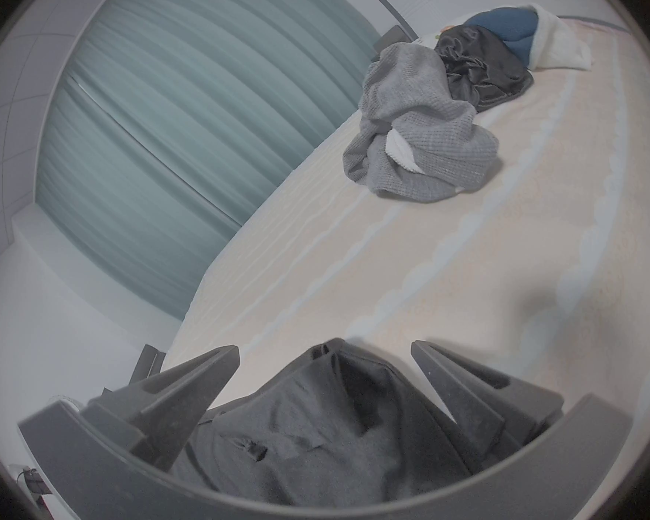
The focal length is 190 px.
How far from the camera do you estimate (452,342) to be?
0.09 m

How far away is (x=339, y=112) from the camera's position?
1030 mm

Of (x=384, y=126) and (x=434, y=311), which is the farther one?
(x=384, y=126)

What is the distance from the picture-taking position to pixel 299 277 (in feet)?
0.78

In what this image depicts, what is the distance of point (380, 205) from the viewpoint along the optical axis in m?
0.20

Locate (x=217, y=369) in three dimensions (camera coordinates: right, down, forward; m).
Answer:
(-0.048, 0.049, 0.072)

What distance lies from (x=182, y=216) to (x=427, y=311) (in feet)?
5.53

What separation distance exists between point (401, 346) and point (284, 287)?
175mm

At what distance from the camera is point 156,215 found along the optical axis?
47.34 inches

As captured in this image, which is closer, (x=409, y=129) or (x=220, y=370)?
(x=220, y=370)

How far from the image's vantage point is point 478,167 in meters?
0.11

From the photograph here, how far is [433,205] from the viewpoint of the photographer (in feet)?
0.48

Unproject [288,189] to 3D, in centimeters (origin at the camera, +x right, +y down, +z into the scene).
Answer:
(-13.5, -26.4, 67.9)

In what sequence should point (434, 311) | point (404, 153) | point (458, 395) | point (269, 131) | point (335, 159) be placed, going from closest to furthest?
point (458, 395) → point (434, 311) → point (404, 153) → point (335, 159) → point (269, 131)

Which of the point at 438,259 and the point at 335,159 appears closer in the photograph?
the point at 438,259

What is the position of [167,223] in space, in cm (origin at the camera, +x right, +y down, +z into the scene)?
(-128.0, -28.7, 126.0)

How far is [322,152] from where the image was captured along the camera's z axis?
684 mm

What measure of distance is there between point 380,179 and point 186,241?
1.72 metres

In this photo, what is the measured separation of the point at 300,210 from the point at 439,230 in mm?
310

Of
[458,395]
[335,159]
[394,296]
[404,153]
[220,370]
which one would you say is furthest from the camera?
[335,159]

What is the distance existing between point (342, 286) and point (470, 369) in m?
0.12

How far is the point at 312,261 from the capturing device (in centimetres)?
23.6

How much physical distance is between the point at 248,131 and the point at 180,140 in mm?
498
